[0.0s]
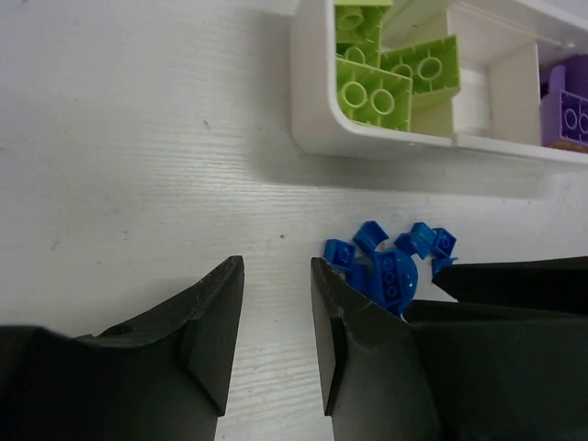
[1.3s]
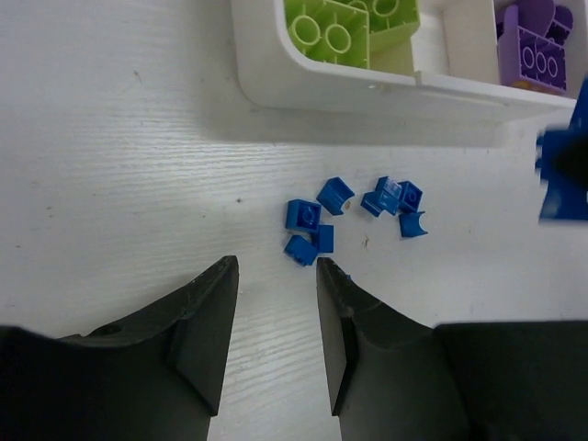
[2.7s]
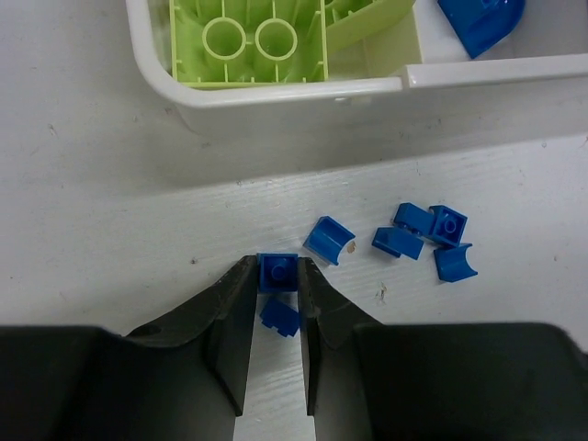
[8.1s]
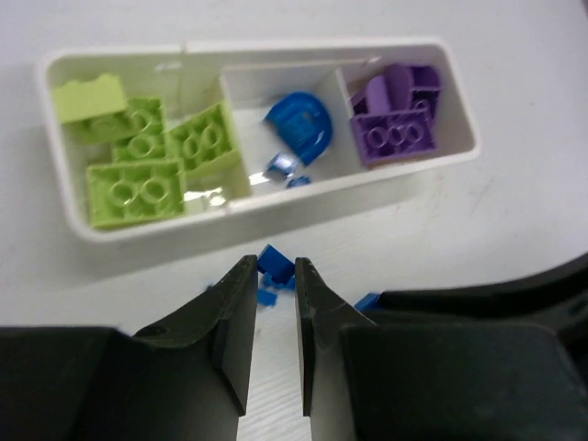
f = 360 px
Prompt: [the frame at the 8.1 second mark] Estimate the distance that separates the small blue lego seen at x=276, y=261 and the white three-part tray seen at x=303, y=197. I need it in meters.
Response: approx. 0.064 metres

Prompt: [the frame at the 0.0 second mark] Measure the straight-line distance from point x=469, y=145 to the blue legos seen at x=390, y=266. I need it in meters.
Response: approx. 0.078 metres

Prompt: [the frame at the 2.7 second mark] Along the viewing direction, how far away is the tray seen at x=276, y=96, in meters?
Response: approx. 0.097 metres

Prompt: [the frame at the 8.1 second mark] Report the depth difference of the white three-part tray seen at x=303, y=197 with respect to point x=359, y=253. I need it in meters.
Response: approx. -0.081 metres

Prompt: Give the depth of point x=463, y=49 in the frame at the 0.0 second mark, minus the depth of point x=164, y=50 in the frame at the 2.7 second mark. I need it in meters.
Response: 0.147 metres

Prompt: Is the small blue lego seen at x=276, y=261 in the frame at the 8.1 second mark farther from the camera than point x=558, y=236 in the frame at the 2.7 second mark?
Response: no

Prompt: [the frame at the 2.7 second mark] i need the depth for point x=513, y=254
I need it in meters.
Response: approx. 0.191 metres

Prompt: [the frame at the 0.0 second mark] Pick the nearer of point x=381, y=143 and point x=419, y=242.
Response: point x=381, y=143

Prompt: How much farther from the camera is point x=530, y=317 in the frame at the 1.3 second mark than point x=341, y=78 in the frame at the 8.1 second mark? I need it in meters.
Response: 0.066 metres

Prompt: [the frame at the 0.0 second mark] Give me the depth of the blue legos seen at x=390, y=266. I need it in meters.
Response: approx. 0.212 metres

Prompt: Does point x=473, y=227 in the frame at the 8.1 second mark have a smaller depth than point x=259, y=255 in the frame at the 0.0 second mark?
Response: no

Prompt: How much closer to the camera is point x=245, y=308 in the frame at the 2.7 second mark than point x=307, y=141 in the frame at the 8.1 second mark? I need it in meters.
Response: 0.161 metres

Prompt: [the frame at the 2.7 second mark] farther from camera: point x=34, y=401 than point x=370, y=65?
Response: no

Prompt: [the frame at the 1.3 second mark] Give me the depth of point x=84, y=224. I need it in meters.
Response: approx. 0.147 metres

